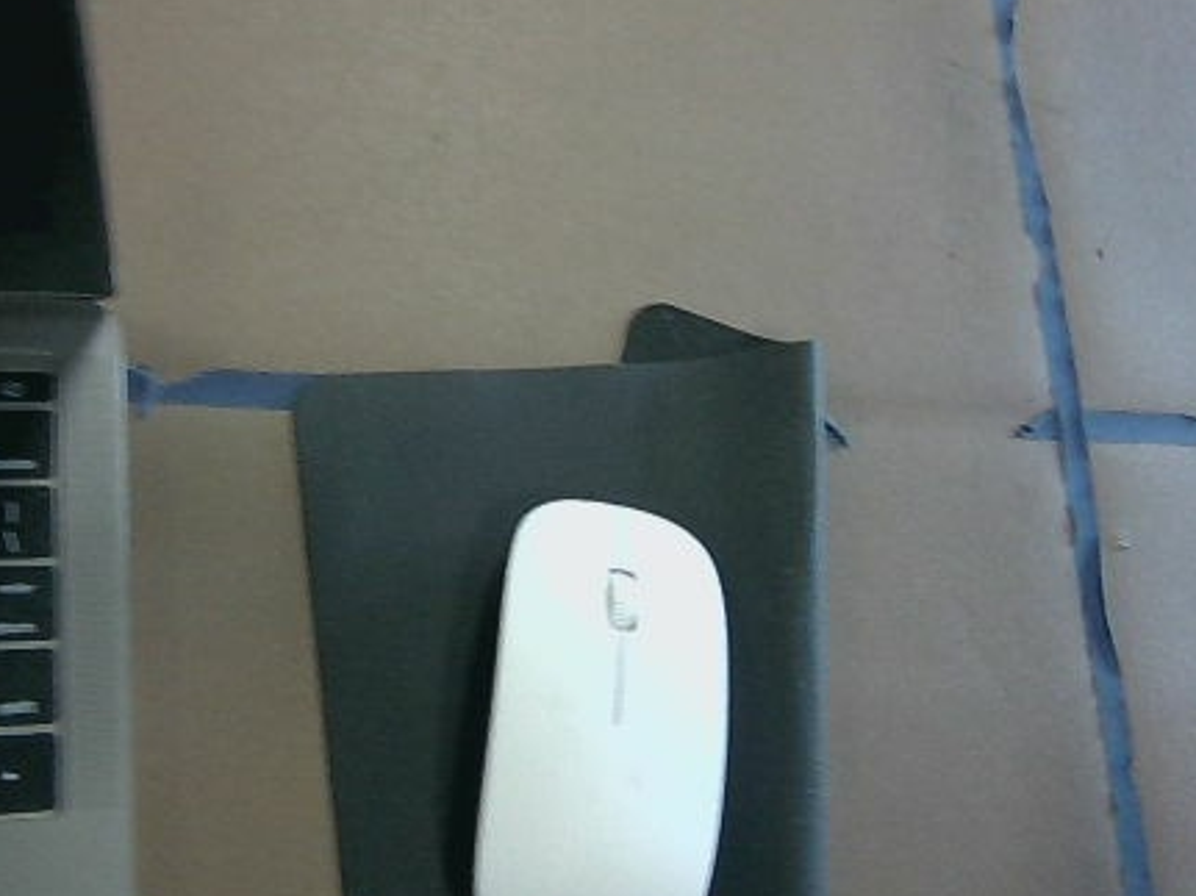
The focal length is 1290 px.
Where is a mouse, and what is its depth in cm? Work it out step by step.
Location: (609, 705)
Endpoints: (489, 726), (726, 753)
Size in pixels = √((726 - 489)² + (753 - 726)²) = 239 px
Real size ≈ 5.9 cm
Depth = focal length × real size / size in pixels = 1290 × 5.9 / 239 = 31.8 cm
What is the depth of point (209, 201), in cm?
33.5
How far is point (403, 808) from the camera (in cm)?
31.1
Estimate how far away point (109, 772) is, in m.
0.290
